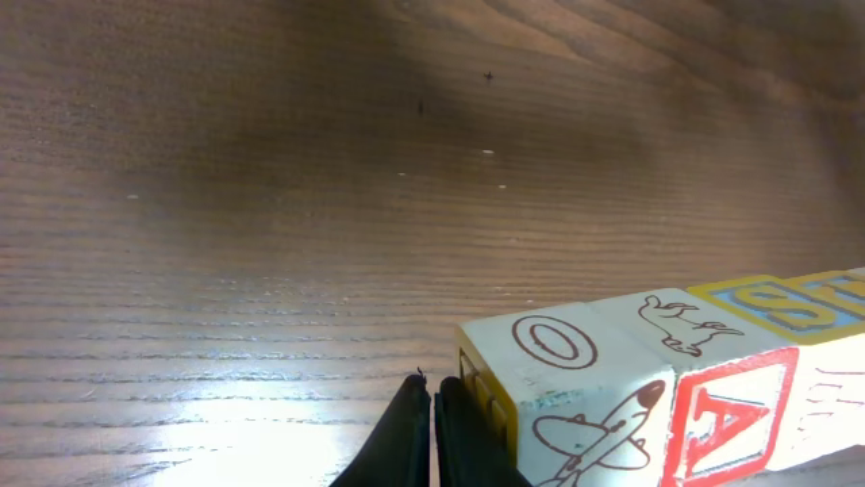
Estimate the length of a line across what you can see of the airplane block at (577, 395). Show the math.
Physical size ~ 3.6 cm
Endpoints: (475, 395), (672, 395)
Size in the image = 672 - 475 = 197 px
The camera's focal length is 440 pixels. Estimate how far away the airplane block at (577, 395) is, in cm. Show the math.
Distance from the camera = focal length * physical size / size in the image = 440 * 3.6 / 197 = 8.0 cm
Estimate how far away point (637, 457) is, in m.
0.08
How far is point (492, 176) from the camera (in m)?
0.21
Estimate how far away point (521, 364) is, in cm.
8.1
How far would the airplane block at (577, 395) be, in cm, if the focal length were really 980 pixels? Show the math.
Distance from the camera = focal length * physical size / size in the image = 980 * 3.6 / 197 = 17.9 cm
